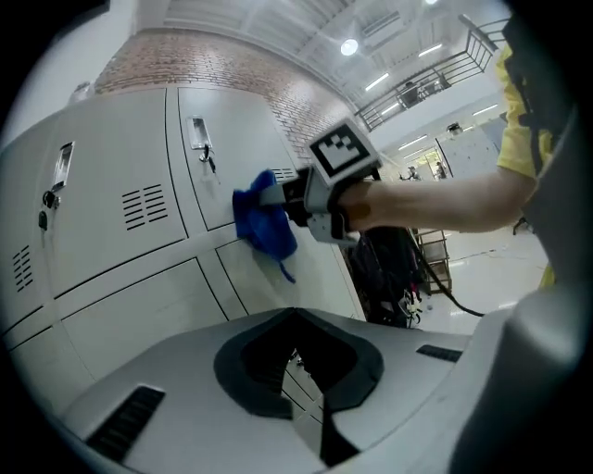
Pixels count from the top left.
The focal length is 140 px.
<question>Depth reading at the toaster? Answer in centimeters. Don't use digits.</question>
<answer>toaster not visible</answer>
<question>Is it the case that the spot at pixel (298, 148) is closer to the camera than the spot at pixel (223, 209)? Return a boolean.</question>
<answer>false</answer>
<question>Which of the spot at pixel (415, 315) or the cloth is the shorter distance from the camera?</question>
<answer>the cloth</answer>
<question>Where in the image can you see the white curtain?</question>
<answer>not visible</answer>
